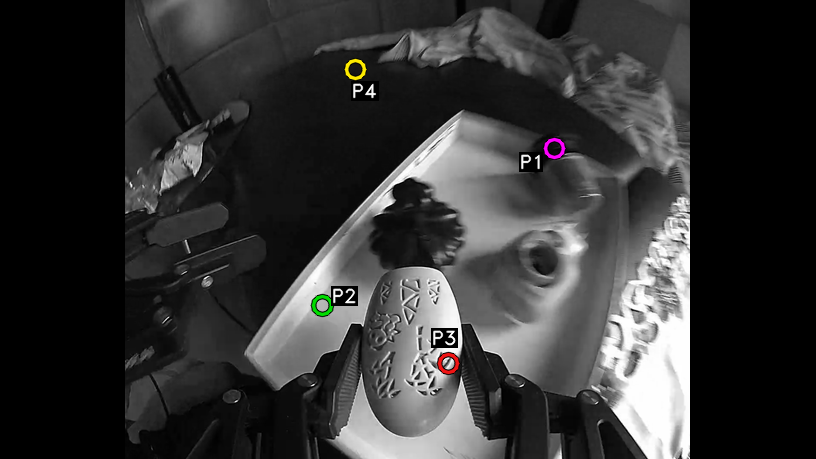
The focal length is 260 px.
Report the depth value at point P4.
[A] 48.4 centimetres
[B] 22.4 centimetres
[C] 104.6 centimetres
[A]
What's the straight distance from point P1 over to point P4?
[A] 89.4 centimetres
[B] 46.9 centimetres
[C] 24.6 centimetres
[B]
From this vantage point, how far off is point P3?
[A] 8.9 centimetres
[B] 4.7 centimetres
[A]
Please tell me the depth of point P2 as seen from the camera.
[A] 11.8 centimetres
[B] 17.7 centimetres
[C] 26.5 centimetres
[B]
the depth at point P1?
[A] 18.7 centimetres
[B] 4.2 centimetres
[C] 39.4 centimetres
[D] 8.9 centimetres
[A]
